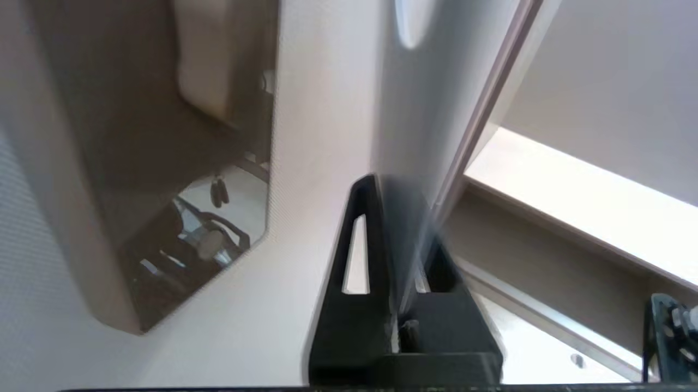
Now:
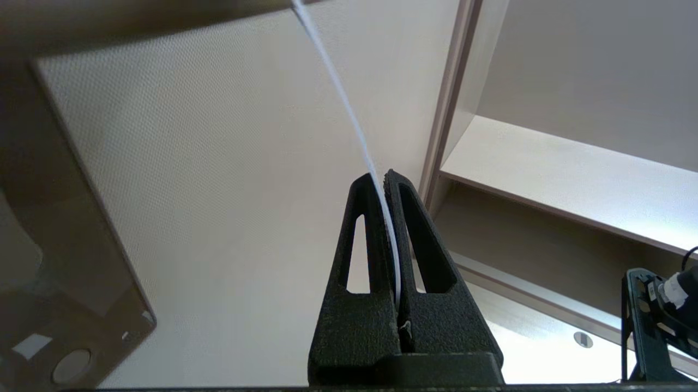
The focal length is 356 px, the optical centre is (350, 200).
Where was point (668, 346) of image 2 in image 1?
[690, 372]
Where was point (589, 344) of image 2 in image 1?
[584, 366]
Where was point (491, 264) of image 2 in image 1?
[495, 274]
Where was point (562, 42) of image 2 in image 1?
[597, 65]
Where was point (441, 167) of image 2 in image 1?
[465, 172]
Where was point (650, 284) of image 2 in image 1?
[675, 310]
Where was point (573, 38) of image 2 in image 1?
[608, 63]
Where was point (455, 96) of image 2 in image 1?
[488, 102]
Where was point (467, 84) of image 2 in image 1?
[500, 92]
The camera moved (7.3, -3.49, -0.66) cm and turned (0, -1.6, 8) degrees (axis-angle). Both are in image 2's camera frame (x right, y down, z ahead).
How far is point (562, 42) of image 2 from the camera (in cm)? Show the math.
In image 1: (597, 65)
Lens distortion: small
Corrected for the turn = (597, 65) rotated by (0, 1.6, -8) degrees = (590, 28)
Parallax in x = 590 - 562 = 28 px
Pixels from centre = 590 - 350 = 240 px
Depth = (focal length · move right - pixels from centre · move ahead) / parallax = (356 · 7.3 - 240 · (-0.66)) / 28 = (2598.8 - (-158.4)) / 28 = 2757.2 / 28 = 98.5 cm
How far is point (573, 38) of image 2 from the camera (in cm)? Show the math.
In image 1: (608, 63)
Lens distortion: small
Corrected for the turn = (608, 63) rotated by (0, 1.6, -8) degrees = (601, 24)
Parallax in x = 601 - 573 = 28 px
Pixels from centre = 601 - 350 = 251 px
Depth = (focal length · move right - pixels from centre · move ahead) / parallax = (356 · 7.3 - 251 · (-0.66)) / 28 = (2598.8 - (-165.66)) / 28 = 2764.46 / 28 = 98.7 cm
